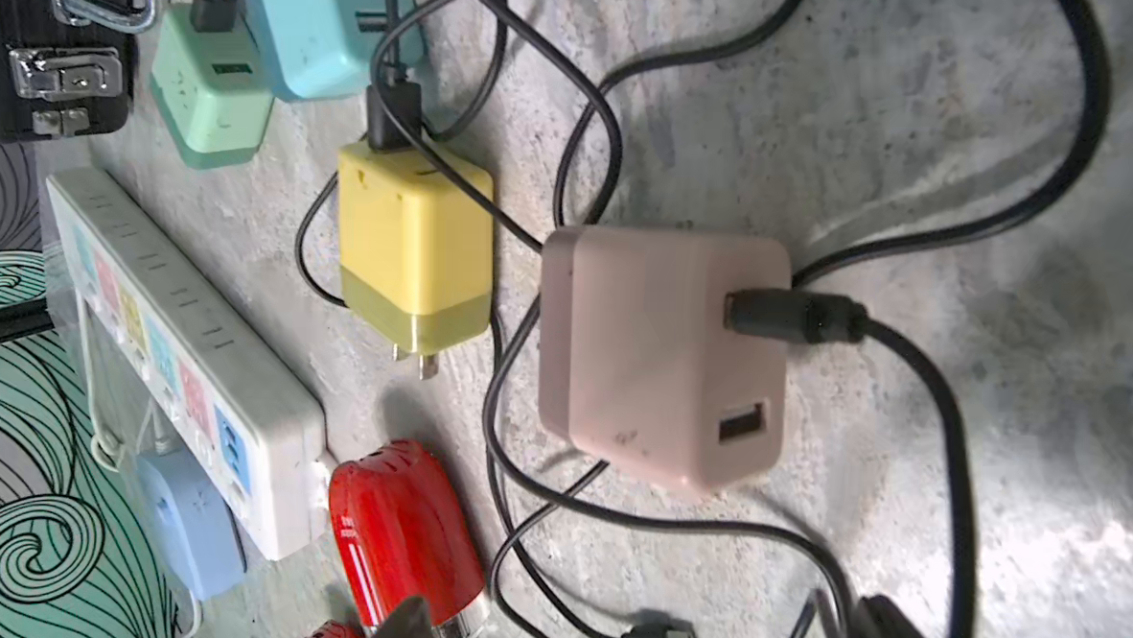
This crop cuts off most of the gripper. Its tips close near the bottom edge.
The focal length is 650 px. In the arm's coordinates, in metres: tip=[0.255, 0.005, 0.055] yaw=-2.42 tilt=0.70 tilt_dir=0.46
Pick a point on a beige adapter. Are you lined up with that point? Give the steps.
Beige adapter: pixel (661, 390)
Where the gripper would land if lowered vertically: (800, 460)
Offset right in the image ≈ -0.010 m
Offset up in the image ≈ 0.026 m
Image right, in the arm's axes = (cos(yaw), sin(yaw)) = (cos(-2.42), sin(-2.42)) = (-0.751, -0.661)
Image up, in the arm's axes = (-sin(yaw), cos(yaw)) = (0.661, -0.751)
Move = offset right * image right + offset up * image up = -0.010 * (-0.751, -0.661) + 0.026 * (0.661, -0.751) = (0.025, -0.013) m
New position = tip + move = (0.255, 0.005) + (0.025, -0.013) = (0.280, -0.008) m
Distance to move = sqrt(0.025^2 + (-0.013)^2) = 0.028 m
Lined up (within 0.02 m)? 0.028 >= 0.02, so no
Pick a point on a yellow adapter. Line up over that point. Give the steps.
Yellow adapter: pixel (413, 227)
Where the gripper would land if lowered vertically: (800, 460)
Offset right in the image ≈ -0.093 m
Offset up in the image ≈ 0.038 m
Image right, in the arm's axes = (cos(yaw), sin(yaw)) = (cos(-2.42), sin(-2.42)) = (-0.751, -0.661)
Image up, in the arm's axes = (-sin(yaw), cos(yaw)) = (0.661, -0.751)
Move = offset right * image right + offset up * image up = -0.093 * (-0.751, -0.661) + 0.038 * (0.661, -0.751) = (0.095, 0.033) m
New position = tip + move = (0.255, 0.005) + (0.095, 0.033) = (0.350, 0.038) m
Distance to move = sqrt(0.095^2 + 0.033^2) = 0.101 m
Lined up already (within 0.02 m)? 0.101 >= 0.02, so no
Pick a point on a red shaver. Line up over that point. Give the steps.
Red shaver: pixel (400, 523)
Where the gripper would land if lowered vertically: (800, 460)
Offset right in the image ≈ -0.126 m
Offset up in the image ≈ -0.061 m
Image right, in the arm's axes = (cos(yaw), sin(yaw)) = (cos(-2.42), sin(-2.42)) = (-0.751, -0.661)
Image up, in the arm's axes = (-sin(yaw), cos(yaw)) = (0.661, -0.751)
Move = offset right * image right + offset up * image up = -0.126 * (-0.751, -0.661) + (-0.061) * (0.661, -0.751) = (0.054, 0.129) m
New position = tip + move = (0.255, 0.005) + (0.054, 0.129) = (0.309, 0.134) m
Distance to move = sqrt(0.054^2 + 0.129^2) = 0.140 m
Lined up already (within 0.02 m)? 0.140 >= 0.02, so no
